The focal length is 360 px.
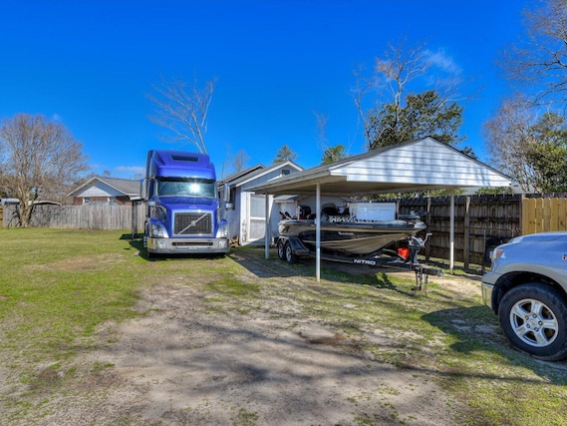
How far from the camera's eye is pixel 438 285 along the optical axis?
756cm

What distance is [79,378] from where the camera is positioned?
3.21 metres

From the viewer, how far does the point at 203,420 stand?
256 centimetres

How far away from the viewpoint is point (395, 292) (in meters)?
6.95

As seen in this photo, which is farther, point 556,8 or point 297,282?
point 556,8

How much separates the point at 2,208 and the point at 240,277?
2856 centimetres

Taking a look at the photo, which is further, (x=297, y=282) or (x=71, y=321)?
(x=297, y=282)

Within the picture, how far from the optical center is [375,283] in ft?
25.6

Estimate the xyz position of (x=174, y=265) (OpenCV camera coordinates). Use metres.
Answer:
(-3.07, 1.49, 10.09)

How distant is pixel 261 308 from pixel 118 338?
2.17m

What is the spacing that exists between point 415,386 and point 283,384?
1.14m

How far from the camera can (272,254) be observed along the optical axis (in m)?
12.9

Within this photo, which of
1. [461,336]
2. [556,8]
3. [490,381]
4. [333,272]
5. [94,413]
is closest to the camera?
[94,413]

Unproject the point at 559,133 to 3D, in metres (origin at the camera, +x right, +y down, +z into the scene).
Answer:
(11.08, -3.20, 14.56)

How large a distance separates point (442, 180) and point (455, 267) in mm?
3337

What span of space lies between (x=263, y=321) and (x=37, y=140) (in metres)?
28.8

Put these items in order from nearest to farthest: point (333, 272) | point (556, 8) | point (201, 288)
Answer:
point (201, 288)
point (333, 272)
point (556, 8)

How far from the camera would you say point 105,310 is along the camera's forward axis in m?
5.49

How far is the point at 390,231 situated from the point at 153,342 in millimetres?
4996

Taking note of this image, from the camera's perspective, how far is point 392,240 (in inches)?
297

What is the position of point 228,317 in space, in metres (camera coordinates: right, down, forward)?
(-0.80, 1.52, 5.21)

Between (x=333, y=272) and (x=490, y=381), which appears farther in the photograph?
(x=333, y=272)

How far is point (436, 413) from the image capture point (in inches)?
107
